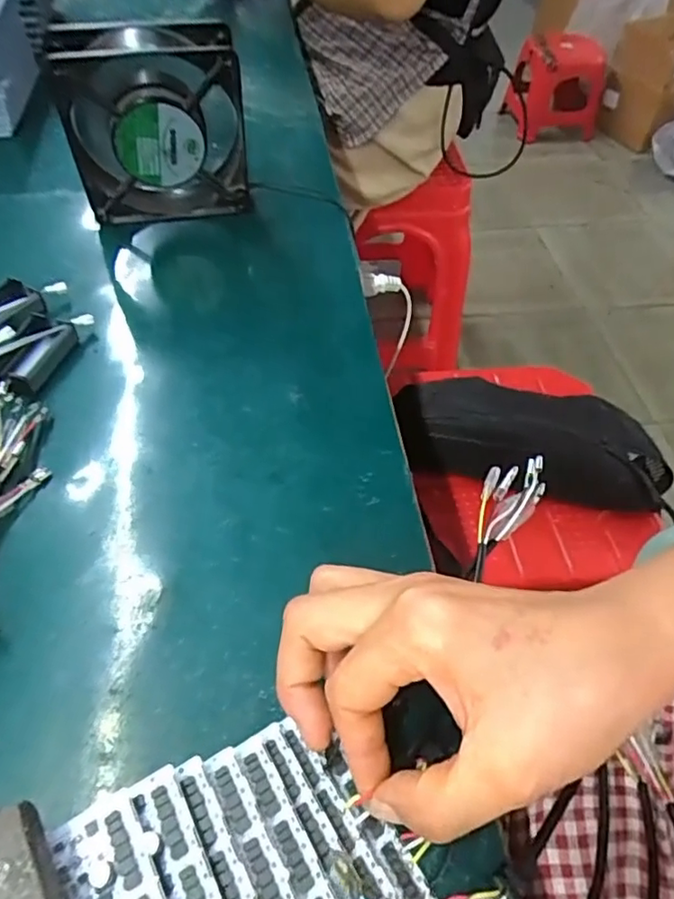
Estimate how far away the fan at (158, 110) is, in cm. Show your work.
Edge pixels: (43, 75), (241, 75)
True size ≈ 13.9 cm
Apparent size = 241 − 43 = 198 px
Focal length ≈ 590 px
Depth = focal length × true size / apparent size = 590 × 13.9 / 198 = 41.4 cm
